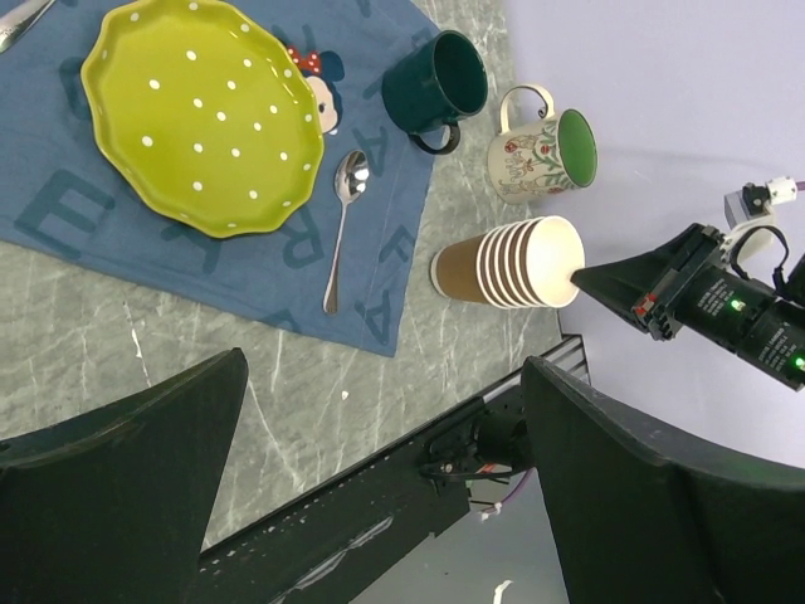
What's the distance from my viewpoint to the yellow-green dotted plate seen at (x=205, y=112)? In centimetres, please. Approximately 40.8cm.
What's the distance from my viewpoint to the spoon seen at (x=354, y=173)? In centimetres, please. Approximately 49.9cm.
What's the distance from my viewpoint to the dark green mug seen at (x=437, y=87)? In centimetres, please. Approximately 49.7cm.
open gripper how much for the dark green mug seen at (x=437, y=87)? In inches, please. 4.5in wide.
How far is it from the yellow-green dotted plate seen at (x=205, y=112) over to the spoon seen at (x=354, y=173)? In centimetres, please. Around 15.0cm.
